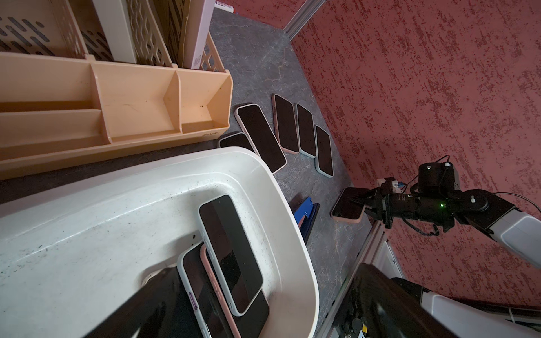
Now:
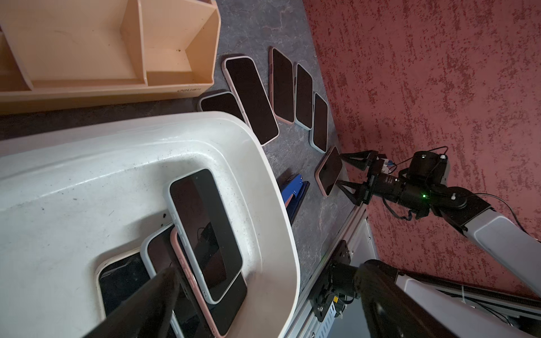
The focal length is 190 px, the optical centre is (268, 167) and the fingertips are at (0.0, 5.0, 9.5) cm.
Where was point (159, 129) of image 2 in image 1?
[190, 164]
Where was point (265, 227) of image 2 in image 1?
[280, 246]
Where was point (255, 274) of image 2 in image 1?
[276, 294]
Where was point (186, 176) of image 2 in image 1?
[211, 200]
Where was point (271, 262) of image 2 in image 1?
[289, 280]
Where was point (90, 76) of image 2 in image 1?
[144, 131]
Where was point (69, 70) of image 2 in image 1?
[132, 128]
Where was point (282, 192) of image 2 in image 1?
[294, 213]
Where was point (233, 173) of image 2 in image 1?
[248, 198]
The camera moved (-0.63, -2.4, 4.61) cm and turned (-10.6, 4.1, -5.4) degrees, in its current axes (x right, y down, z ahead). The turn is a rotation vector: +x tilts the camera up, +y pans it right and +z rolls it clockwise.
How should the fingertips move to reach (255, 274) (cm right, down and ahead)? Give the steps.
Match in image 1: (276, 294)
Lens distortion: small
Without the rotation = (276, 294) rotated by (10.6, -4.1, 5.4) degrees = (253, 248)
Shift in y = 248 - 274 = -26 px
Pixels from centre = 248 - 167 = 81 px
Depth = (focal length * move down - pixels from centre * move ahead) / shift = (190 * (-2.4) - 81 * 4.61) / (-26) = (-456 - 373.41) / (-26) = -829.41 / (-26) = 31.9 cm
Right of the camera: about -2.1 cm
Down from the camera: about 16.8 cm
Offset = (right, down, depth) - fingertips = (-2.1, 16.8, 31.9) - (0.0, 5.0, 9.5) = (-2.1, 11.8, 22.4) cm
If I closed now, would that point be between the fingertips? no
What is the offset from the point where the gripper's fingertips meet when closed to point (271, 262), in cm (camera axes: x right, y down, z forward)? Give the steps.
Match in image 1: (289, 280)
Lens distortion: small
Without the rotation = (289, 280) rotated by (10.6, -4.1, 5.4) degrees = (266, 237)
Shift in y = 237 - 262 = -25 px
Pixels from centre = 237 - 167 = 70 px
Depth = (focal length * move down - pixels from centre * move ahead) / shift = (190 * (-2.4) - 70 * 4.61) / (-25) = (-456 - 322.7) / (-25) = -778.7 / (-25) = 31.1 cm
Right of the camera: about 0.5 cm
Down from the camera: about 14.6 cm
Offset = (right, down, depth) - fingertips = (0.5, 14.6, 31.1) - (0.0, 5.0, 9.5) = (0.5, 9.6, 21.6) cm
If I closed now, would that point be between the fingertips? no
